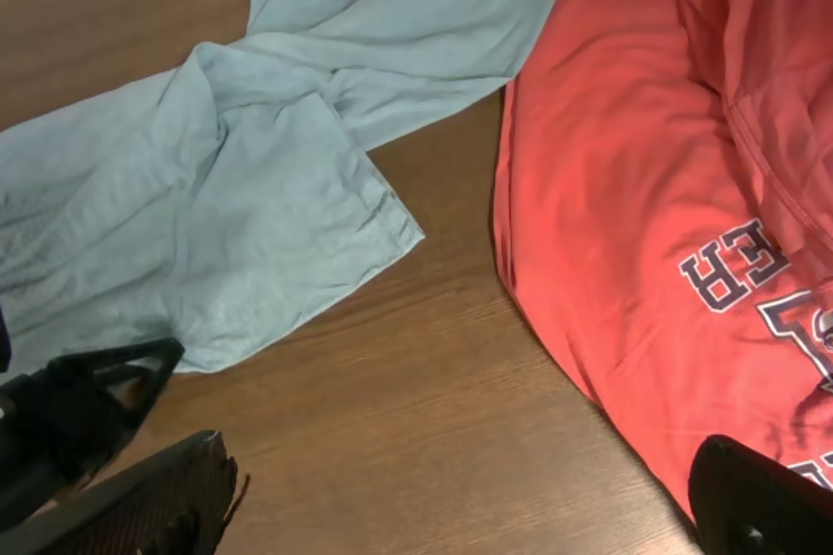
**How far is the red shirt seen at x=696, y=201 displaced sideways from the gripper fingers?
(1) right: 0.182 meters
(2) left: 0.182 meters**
1

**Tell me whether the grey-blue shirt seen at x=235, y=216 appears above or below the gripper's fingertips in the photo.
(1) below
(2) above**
2

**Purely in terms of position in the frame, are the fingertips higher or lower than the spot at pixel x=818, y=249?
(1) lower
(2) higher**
1

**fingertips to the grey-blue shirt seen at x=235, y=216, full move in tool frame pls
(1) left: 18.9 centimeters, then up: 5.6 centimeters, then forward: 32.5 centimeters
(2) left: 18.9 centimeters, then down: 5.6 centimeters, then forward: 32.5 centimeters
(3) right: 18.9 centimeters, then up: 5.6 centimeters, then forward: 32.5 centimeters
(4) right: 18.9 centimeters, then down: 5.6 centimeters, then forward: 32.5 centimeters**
2

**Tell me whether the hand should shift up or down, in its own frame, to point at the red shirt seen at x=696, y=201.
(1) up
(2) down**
2

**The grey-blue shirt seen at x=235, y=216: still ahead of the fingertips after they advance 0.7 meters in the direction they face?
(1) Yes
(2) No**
2

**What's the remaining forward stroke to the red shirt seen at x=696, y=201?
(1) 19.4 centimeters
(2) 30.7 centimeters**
2

